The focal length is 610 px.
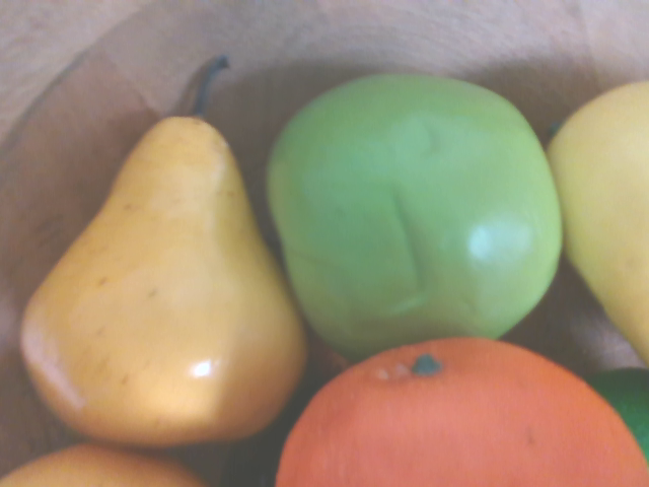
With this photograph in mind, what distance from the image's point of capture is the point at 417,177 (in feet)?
0.441

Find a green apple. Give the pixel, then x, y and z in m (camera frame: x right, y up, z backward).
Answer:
(416, 212), at (0.020, 0.005, -0.134)

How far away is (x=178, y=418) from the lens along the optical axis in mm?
134

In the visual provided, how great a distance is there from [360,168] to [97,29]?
7.6 cm

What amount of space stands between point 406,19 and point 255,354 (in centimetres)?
9.6

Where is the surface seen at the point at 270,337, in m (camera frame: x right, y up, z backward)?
(-0.013, -0.023, -0.142)

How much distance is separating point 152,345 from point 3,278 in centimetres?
5.8

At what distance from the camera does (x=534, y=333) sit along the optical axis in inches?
7.27

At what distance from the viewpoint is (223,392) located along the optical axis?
0.136 metres

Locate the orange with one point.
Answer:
(466, 426)

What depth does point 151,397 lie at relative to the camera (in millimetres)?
132

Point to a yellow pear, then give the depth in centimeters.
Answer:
[152, 294], 13.4 centimeters

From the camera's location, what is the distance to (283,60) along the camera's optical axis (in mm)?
163

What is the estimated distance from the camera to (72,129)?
0.159 metres

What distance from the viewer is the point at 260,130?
166mm

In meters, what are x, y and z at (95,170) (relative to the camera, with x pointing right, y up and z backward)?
(-0.060, 0.017, -0.162)

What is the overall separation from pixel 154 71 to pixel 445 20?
0.078 metres
